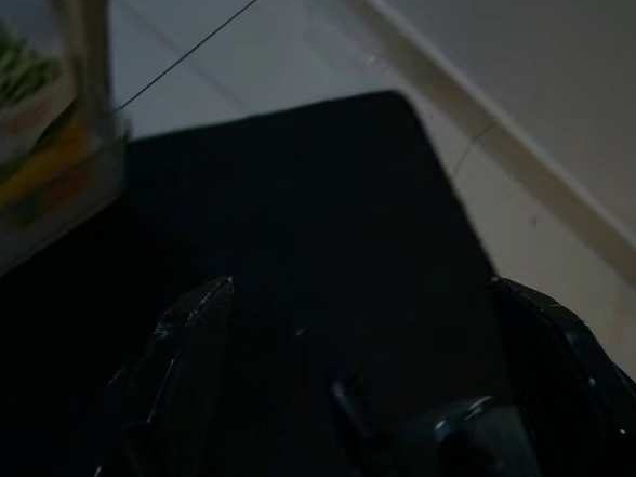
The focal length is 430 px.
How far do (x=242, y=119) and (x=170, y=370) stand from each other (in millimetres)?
806

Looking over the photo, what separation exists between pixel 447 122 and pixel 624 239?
52.4 cm

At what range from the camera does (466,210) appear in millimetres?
969

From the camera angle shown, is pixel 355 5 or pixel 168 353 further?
pixel 355 5

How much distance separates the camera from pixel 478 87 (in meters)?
0.944

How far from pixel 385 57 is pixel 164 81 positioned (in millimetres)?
493

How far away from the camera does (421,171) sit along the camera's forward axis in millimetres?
949

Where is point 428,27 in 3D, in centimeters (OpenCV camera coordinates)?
(23.5, -44.7, 90.0)

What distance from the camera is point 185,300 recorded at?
0.102 meters

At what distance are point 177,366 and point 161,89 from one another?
81.7cm

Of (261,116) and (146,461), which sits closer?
(146,461)

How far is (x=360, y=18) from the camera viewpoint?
0.952 metres

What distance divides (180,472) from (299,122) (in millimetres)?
842

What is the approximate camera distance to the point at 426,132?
993mm

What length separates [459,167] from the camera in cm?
100.2

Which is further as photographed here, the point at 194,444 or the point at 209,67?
the point at 209,67

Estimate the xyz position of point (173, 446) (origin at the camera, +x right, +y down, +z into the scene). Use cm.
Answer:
(-2.4, 3.4, 7.1)

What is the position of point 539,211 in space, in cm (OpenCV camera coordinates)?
(55.9, -6.9, 106.7)

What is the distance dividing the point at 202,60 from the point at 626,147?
0.883m

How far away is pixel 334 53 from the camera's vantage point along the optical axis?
37.64 inches

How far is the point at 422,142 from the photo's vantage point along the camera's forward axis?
38.51 inches
